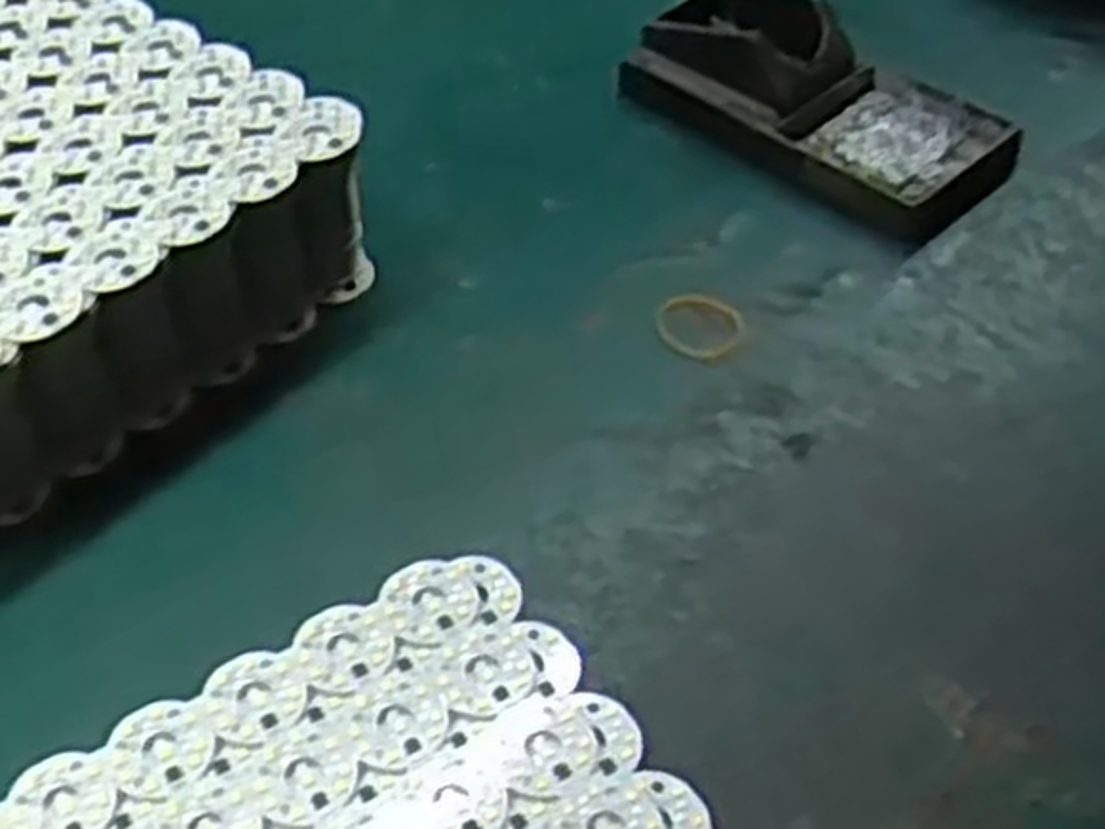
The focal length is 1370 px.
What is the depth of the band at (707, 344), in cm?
51.6
